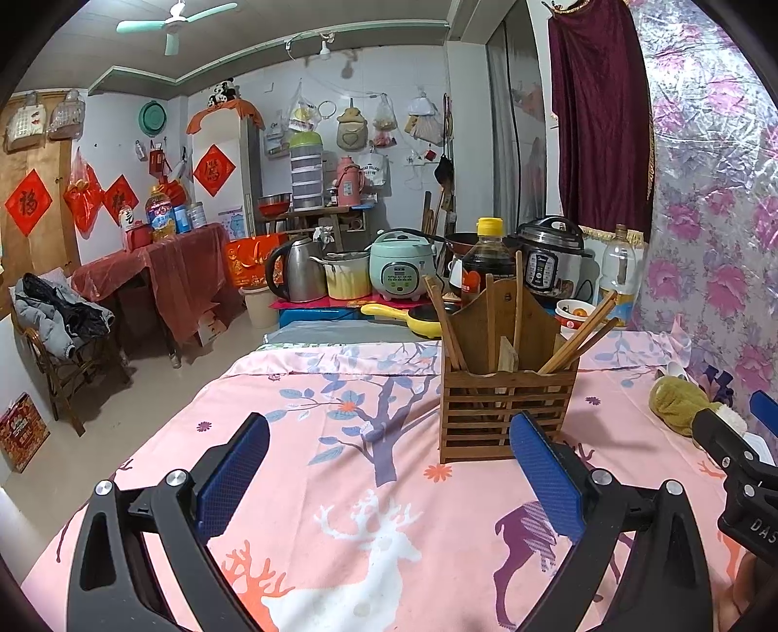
Pushing the slatted wooden utensil holder at pixel (474, 422) to the rice cooker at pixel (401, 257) moves it, in depth from the camera, farther
In image terms, the vertical direction the slatted wooden utensil holder at pixel (474, 422) must move to reach the rice cooker is up.
